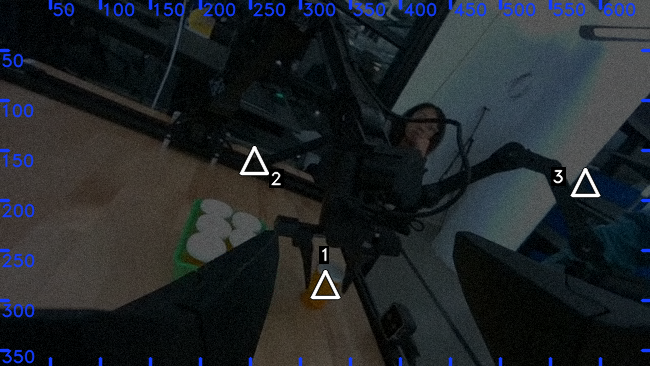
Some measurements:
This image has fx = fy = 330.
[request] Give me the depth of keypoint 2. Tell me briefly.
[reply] The scene depth at keypoint 2 is 84.6 cm.
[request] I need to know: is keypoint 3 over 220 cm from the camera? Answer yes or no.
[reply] yes
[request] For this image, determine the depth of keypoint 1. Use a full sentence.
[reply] The estimated depth of keypoint 1 from the camera is 48.1 cm.
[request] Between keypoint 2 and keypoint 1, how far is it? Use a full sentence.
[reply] The vector from keypoint 1 to keypoint 2 has a length of 46.1 cm.
